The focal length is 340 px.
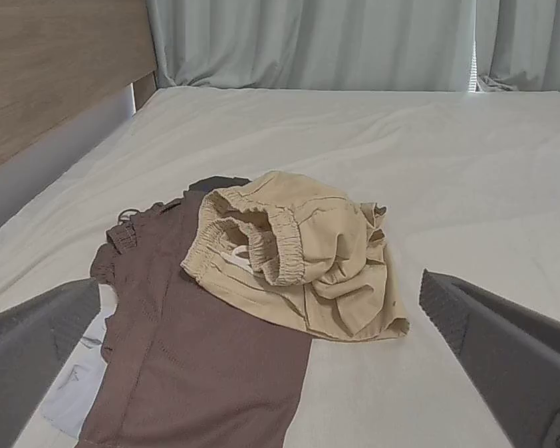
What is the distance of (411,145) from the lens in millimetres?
888

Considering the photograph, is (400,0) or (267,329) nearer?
(267,329)

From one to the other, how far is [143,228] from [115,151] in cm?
41.2

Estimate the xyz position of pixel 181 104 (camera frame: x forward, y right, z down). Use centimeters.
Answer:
(116.2, -35.9, -42.2)

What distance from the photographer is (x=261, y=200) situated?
19.91 inches

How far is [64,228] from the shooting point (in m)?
0.550

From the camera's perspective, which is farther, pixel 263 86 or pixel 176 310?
pixel 263 86

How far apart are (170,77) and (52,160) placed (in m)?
0.765

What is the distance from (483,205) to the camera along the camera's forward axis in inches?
25.63

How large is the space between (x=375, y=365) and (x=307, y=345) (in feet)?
0.264

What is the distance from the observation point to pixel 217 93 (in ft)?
4.208

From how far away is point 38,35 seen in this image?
0.578 m

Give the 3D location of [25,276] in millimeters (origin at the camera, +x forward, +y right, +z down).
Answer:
(450, -368, 102)

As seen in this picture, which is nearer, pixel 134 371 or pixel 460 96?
pixel 134 371

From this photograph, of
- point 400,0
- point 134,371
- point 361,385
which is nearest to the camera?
point 134,371

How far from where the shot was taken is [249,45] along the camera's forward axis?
4.208 ft

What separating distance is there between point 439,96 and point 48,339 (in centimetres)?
153.8

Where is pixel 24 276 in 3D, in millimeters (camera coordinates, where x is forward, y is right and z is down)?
(450, -371, 101)

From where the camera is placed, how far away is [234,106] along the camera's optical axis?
115.2 centimetres

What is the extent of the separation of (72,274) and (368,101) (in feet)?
3.752

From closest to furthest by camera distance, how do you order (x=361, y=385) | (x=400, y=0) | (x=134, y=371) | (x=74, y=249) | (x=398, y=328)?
(x=134, y=371)
(x=361, y=385)
(x=398, y=328)
(x=74, y=249)
(x=400, y=0)

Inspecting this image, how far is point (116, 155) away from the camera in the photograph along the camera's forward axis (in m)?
0.783

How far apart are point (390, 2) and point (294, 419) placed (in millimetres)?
1430
